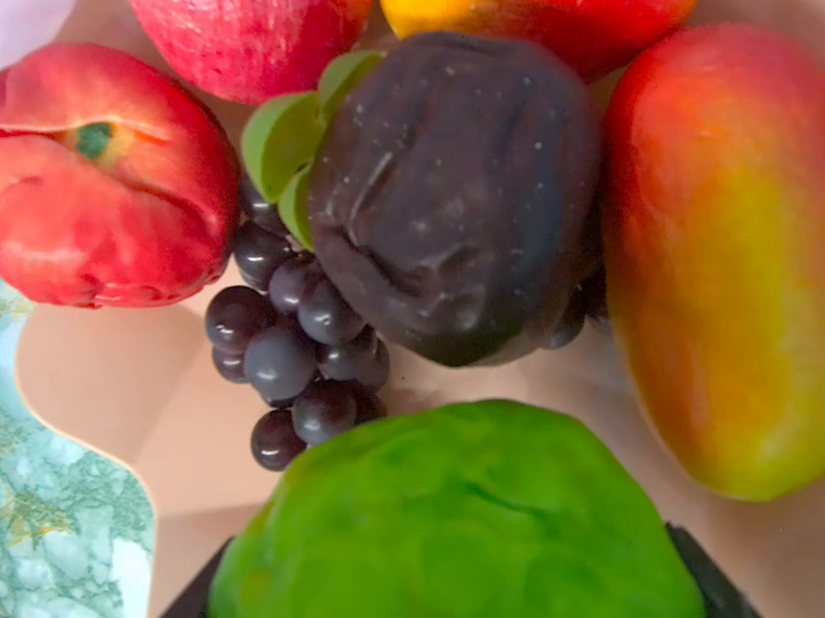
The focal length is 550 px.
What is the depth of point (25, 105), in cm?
12.7
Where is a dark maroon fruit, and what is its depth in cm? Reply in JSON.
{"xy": [455, 200], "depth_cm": 8.6}
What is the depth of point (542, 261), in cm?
8.8
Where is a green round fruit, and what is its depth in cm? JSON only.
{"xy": [455, 539], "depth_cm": 6.7}
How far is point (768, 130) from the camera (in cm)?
9.0
